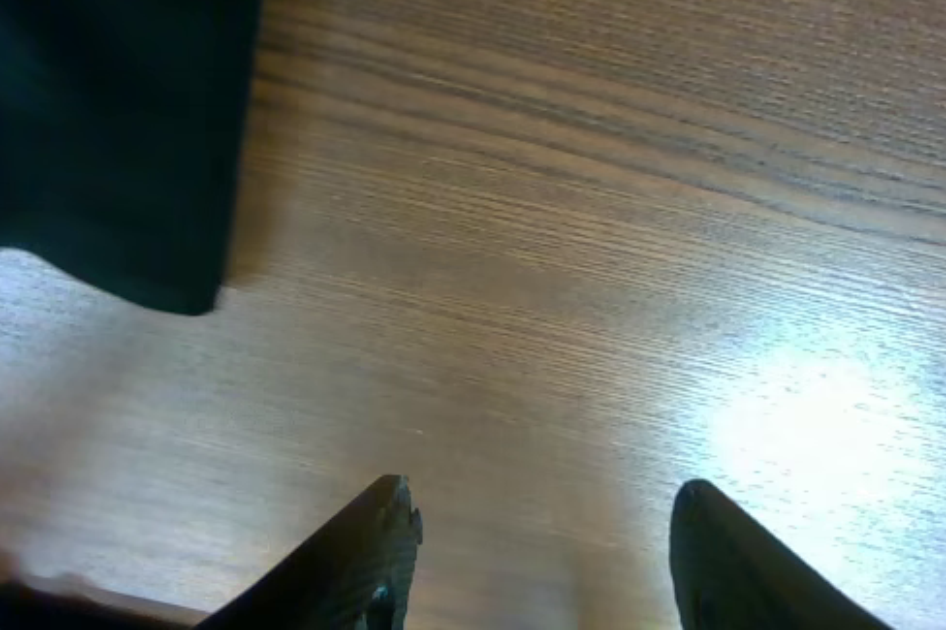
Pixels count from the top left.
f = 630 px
Operator: How far is the garment @ (92, 28) beyond where the jaws currently end, along the gripper axis in cm?
Robot: 16.3
Operator: From the wrist camera, does the garment @ (92, 28) show up left or right of the gripper?
Robot: left
